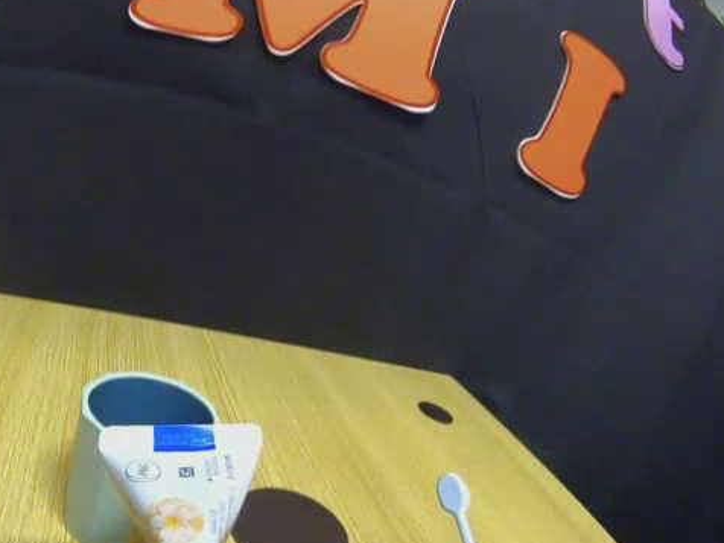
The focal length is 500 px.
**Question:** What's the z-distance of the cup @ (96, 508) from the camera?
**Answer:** 8.1 inches.

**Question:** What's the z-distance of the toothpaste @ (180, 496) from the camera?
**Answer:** 4.2 inches.

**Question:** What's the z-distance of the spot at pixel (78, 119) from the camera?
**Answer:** 17.8 inches.

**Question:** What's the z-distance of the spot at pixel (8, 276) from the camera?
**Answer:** 18.8 inches.

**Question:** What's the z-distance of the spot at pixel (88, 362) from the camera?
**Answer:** 16.4 inches.

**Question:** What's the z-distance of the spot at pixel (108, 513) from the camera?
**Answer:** 8.1 inches.

